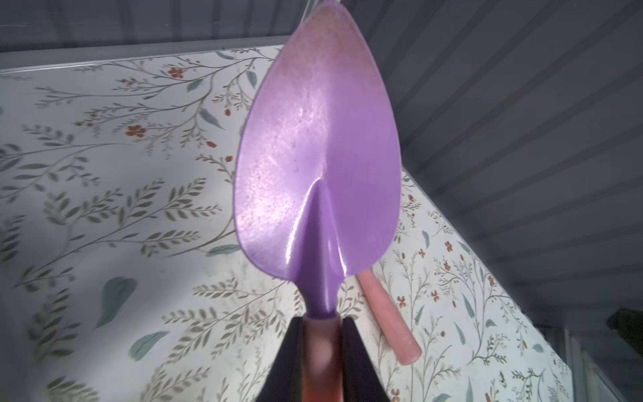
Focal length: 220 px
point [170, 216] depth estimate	20.1 cm
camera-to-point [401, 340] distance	22.1 cm
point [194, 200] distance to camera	21.6 cm
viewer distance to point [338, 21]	7.4 cm
